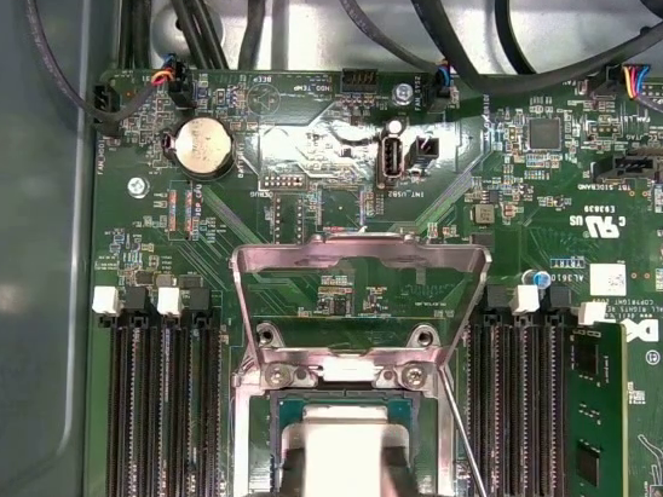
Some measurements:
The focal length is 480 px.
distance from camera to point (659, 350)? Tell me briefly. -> The camera sees point (659, 350) at a depth of 17.2cm.
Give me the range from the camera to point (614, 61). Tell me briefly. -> From the viewpoint of this photo, point (614, 61) is 17.1cm away.
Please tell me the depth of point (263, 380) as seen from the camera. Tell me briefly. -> In this image, the depth of point (263, 380) is roughly 16.1cm.
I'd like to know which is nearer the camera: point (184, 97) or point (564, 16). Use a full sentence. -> Out of point (184, 97) and point (564, 16), closest to the camera is point (184, 97).
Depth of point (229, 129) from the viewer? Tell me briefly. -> The distance from the camera to point (229, 129) is 16.8cm.
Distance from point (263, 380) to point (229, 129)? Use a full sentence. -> The segment joining point (229, 129) and point (263, 380) has a length of 8.7cm.
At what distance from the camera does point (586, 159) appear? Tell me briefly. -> The camera depth at point (586, 159) is 17.8cm.
